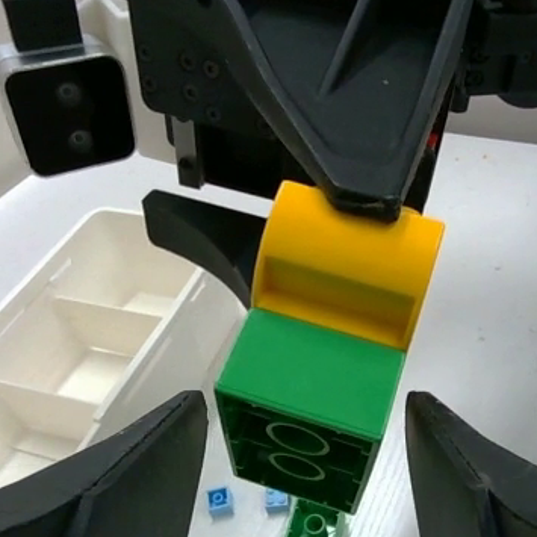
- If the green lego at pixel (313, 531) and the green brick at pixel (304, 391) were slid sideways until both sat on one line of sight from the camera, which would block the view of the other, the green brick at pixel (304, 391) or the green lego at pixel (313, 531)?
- The green brick
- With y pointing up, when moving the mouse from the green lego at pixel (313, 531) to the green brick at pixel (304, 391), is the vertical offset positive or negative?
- Positive
